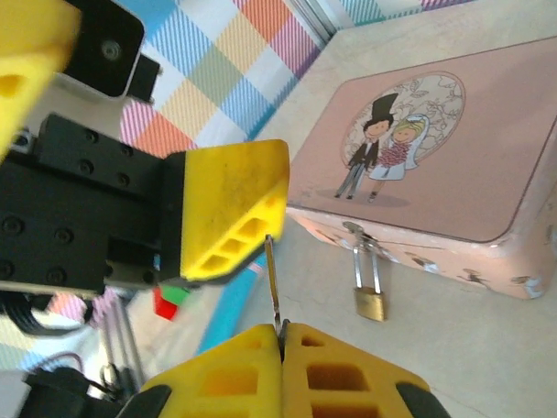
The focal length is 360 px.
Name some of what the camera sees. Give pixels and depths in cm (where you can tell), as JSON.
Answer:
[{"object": "key", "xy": [272, 278]}, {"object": "tiny brass padlock", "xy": [371, 302], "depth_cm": 31.8}, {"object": "pink tin", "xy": [445, 145], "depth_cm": 27.3}]

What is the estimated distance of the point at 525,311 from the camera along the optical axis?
0.255 meters

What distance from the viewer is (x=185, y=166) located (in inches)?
6.30

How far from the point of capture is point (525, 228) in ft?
0.691

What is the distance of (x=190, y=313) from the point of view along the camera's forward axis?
0.533 meters

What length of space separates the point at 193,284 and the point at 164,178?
54 mm

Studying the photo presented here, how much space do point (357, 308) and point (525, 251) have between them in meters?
0.154

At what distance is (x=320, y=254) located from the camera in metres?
0.421

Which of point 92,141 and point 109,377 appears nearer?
point 92,141

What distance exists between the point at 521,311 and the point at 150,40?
680 millimetres

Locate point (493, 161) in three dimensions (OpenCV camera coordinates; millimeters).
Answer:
(143, -31, 239)

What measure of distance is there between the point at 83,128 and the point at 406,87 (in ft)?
0.967

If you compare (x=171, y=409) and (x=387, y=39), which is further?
(x=387, y=39)

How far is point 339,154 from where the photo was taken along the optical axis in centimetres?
35.7

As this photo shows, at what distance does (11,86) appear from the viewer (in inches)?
2.70

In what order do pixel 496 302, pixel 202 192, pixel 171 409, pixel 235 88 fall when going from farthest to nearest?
pixel 235 88
pixel 496 302
pixel 202 192
pixel 171 409

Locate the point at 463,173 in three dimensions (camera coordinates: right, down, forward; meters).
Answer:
(0.128, -0.025, 0.250)

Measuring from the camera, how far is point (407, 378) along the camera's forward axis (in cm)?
6.4
